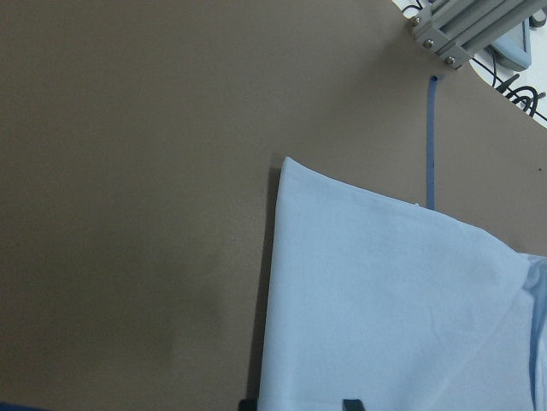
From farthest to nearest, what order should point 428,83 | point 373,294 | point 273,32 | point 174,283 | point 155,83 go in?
point 428,83
point 273,32
point 373,294
point 155,83
point 174,283

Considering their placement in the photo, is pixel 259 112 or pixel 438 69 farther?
pixel 438 69

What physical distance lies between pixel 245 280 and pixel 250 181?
0.06m

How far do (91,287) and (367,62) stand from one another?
292 mm

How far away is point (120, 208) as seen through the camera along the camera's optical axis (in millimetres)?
205

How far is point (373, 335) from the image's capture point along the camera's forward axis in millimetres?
262

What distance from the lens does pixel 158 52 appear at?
0.809ft

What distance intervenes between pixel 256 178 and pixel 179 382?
0.411 ft

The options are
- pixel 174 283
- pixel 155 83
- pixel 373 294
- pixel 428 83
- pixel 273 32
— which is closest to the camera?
pixel 174 283

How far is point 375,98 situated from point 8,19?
26.5 cm

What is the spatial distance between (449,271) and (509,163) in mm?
189

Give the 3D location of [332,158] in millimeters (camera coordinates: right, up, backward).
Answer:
(43, 36, -295)

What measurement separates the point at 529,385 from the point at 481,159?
8.28 inches

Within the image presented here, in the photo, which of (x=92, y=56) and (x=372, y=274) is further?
(x=372, y=274)

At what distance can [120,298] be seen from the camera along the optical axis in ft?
0.63

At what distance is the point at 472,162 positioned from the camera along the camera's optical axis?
393mm

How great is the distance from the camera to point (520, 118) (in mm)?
481

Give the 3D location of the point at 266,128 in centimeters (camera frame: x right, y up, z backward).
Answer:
(-0.5, 5.4, -27.2)

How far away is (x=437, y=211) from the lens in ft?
1.11

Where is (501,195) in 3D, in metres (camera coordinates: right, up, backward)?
(0.230, 0.012, -0.402)

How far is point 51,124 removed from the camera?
0.20 metres

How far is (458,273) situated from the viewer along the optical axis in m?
0.33

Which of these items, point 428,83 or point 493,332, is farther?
point 428,83
